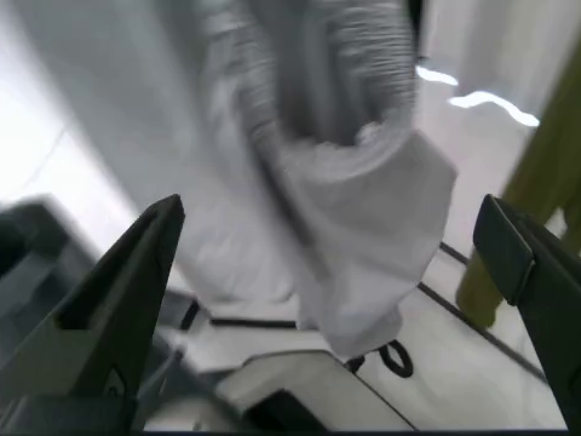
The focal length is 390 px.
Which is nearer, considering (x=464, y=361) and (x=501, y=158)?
(x=464, y=361)

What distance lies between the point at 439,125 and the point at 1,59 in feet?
7.67

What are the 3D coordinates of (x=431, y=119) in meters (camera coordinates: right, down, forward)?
(0.526, -0.367, 1.435)

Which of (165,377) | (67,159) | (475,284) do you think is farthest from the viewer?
(67,159)

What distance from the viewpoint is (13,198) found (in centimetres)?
150.0

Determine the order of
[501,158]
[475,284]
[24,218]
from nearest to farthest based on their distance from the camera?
1. [24,218]
2. [475,284]
3. [501,158]

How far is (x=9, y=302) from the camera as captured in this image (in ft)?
1.33

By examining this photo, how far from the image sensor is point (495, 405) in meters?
0.87

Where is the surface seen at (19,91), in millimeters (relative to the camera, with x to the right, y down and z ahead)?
(-1338, -627, 1947)

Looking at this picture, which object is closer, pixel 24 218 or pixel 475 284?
pixel 24 218

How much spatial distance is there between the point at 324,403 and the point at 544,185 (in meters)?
0.54

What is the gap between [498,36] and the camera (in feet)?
4.17

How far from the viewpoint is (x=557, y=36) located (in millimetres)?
1135

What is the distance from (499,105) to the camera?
55.66 inches

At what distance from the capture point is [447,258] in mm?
1101

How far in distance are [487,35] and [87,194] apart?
1510mm

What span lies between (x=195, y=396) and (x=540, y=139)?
0.44 m

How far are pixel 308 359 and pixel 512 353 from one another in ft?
1.73

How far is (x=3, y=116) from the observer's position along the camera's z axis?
1.84 metres

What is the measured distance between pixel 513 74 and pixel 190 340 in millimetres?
1365

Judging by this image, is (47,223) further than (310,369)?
No

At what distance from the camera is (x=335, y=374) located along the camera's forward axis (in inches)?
29.70

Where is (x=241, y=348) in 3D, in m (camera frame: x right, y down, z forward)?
(-0.129, 0.345, 1.042)
